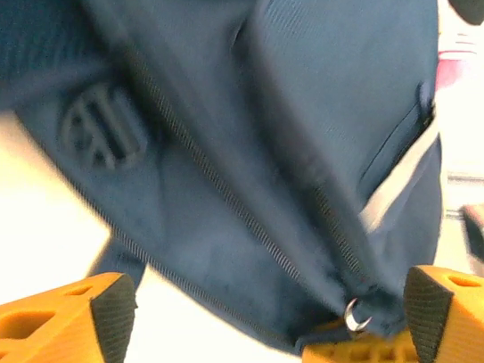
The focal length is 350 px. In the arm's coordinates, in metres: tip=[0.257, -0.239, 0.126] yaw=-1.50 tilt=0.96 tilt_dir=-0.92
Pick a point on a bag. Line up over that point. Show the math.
Bag: at (249, 124)
Spot straight below the gripper: (117, 238)
Gap right in the picture ≈ 0.030 m
Gap up in the picture ≈ 0.048 m
Picture right, in the arm's axes = (cos(yaw), sin(yaw)) = (cos(-1.50), sin(-1.50)) = (0.071, -0.997)
Picture up, in the arm's axes = (-sin(yaw), cos(yaw)) = (0.997, 0.071)
Move = gap right * picture right + gap up * picture up = 0.030 * (0.071, -0.997) + 0.048 * (0.997, 0.071) = (0.050, -0.027) m
Target = tip + move = (0.257, -0.239) + (0.050, -0.027) = (0.307, -0.266) m
Distance to move = sqrt(0.050^2 + (-0.027)^2) = 0.057 m
Already lined up (within 0.02 m)? 0.057 >= 0.02, so no
